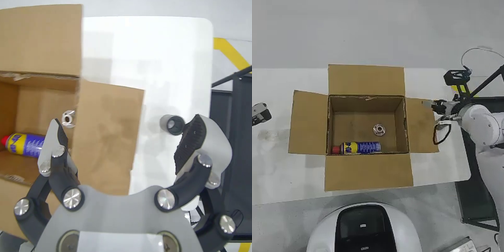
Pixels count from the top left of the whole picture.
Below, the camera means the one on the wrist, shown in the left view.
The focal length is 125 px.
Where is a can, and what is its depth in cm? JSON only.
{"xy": [25, 143], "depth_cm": 33.9}
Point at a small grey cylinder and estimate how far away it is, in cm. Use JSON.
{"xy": [171, 123], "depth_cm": 32.2}
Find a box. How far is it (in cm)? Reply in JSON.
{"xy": [108, 126], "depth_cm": 23.2}
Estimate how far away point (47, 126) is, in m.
0.399
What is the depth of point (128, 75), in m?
0.385
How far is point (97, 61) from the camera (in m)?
0.395
